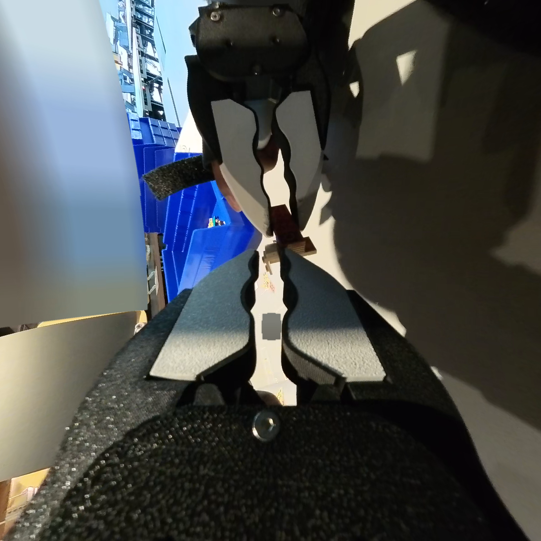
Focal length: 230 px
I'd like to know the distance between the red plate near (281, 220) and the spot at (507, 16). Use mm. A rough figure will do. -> About 167 millimeters.
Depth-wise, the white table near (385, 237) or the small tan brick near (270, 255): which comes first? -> The small tan brick.
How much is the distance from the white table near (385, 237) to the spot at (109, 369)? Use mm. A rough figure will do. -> About 198 millimeters.
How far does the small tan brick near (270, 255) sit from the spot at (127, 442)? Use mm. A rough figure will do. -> About 114 millimeters.
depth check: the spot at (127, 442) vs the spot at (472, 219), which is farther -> The spot at (472, 219).
